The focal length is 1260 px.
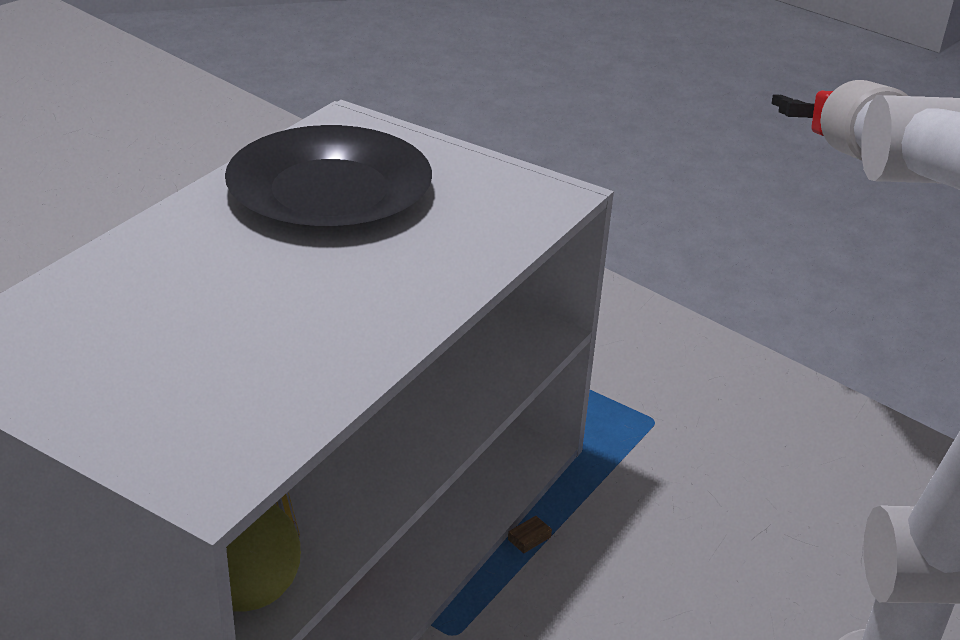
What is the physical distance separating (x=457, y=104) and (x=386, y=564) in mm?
2225

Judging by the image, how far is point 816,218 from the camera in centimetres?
277.4

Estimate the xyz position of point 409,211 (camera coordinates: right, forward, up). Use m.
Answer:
(-0.056, 0.994, 0.086)

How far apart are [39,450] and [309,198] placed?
1.074 feet

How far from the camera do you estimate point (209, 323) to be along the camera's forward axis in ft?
2.827

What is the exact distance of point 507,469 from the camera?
45.68 inches

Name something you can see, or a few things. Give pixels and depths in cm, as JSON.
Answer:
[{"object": "plate", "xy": [328, 175], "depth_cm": 102.7}]

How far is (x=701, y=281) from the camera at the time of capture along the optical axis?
2.548 meters

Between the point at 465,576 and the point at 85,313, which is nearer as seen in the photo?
the point at 85,313

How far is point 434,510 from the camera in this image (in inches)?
43.81

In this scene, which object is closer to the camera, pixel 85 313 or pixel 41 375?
pixel 41 375

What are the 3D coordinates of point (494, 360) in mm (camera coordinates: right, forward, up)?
(12, 1068, -34)

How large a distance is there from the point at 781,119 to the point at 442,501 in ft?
7.519

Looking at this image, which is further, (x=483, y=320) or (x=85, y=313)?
(x=483, y=320)

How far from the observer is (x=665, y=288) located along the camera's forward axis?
2522 mm

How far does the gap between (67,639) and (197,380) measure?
21.1 cm

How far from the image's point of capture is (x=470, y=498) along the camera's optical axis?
3.698ft

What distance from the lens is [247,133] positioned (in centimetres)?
169.4
